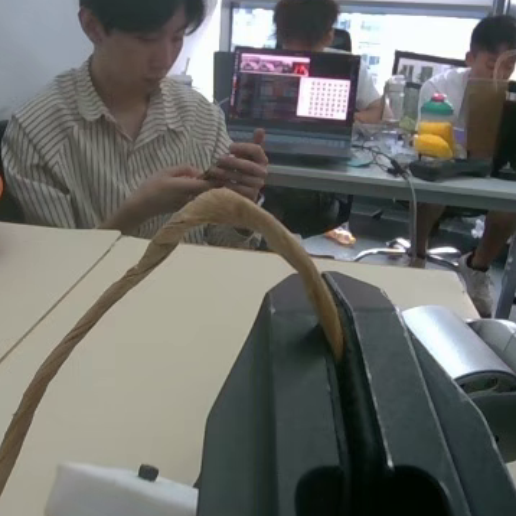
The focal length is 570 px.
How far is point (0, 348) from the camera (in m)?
0.475
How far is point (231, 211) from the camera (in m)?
0.083
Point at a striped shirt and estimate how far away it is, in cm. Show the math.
Position in the image: (72, 166)
Opposite edges: (72, 69), (135, 189)
Span in the image = √((135 - 72)² + (189 - 69)²) = 136 px
Real span ≈ 22.8 cm
Distance from the camera = focal length × real span / span in the image = 570 × 22.8 / 136 = 95.6 cm
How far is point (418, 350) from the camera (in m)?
0.072
